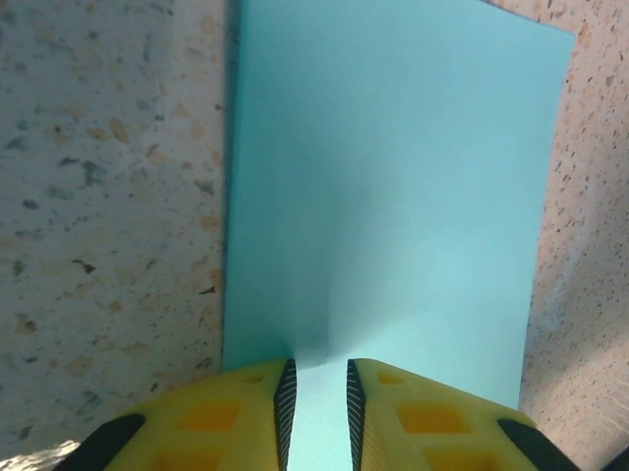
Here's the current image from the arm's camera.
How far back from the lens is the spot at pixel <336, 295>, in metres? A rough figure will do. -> I'd estimate 0.09 metres.
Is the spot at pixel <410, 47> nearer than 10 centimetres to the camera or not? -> yes
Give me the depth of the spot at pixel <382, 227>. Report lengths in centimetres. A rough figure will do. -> I'd estimate 9 centimetres.
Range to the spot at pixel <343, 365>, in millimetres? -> That's 102 millimetres.
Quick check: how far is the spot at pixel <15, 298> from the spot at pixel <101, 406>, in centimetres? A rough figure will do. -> My estimate is 3 centimetres.
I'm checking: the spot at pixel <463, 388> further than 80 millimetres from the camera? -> yes
